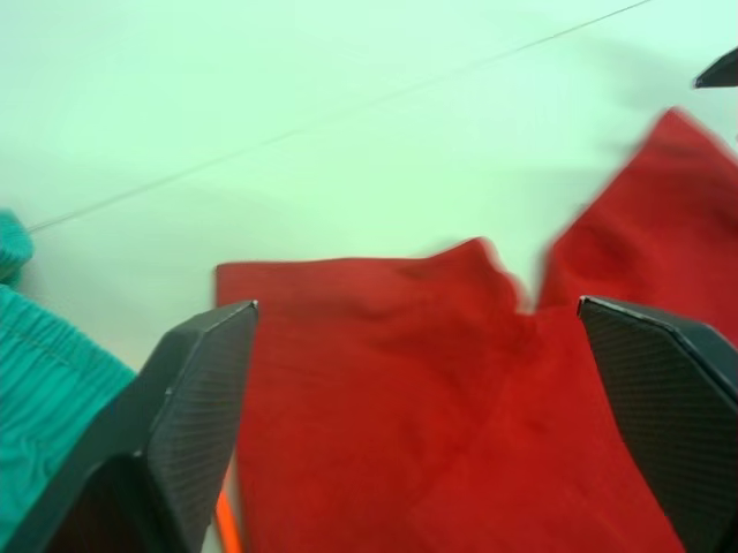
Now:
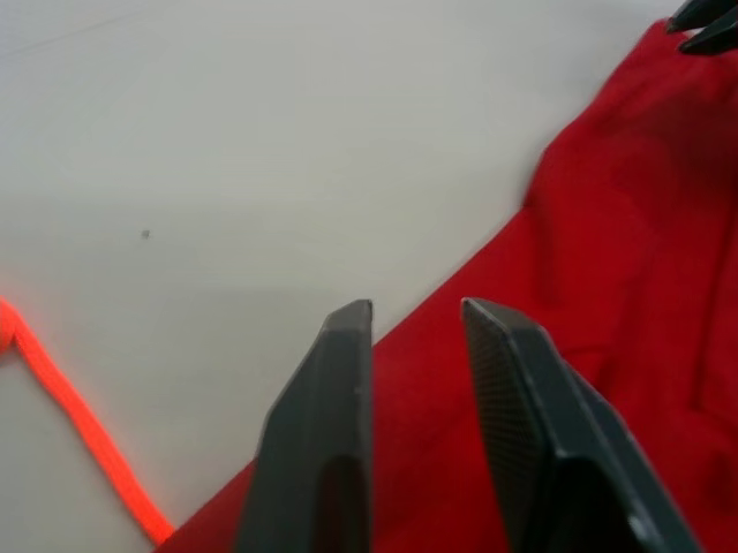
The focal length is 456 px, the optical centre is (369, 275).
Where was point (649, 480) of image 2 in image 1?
on the gripper
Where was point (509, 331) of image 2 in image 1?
on the gripper
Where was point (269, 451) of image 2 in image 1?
on the gripper
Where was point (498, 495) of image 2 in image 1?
on the gripper
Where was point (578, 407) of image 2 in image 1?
on the gripper
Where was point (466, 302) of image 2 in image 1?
on the gripper
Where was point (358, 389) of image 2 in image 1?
on the gripper
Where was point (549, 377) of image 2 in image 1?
on the gripper
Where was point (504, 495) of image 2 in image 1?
on the gripper
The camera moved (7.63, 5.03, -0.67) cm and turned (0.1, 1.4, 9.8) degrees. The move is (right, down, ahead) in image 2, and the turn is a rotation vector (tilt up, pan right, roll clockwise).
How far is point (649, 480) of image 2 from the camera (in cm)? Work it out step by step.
Match in image 1: it moves with the camera, so can't triangulate
Depth by eye: about 5.7 cm
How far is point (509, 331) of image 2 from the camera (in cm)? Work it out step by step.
Match in image 1: it moves with the camera, so can't triangulate
Depth by eye: about 7.2 cm
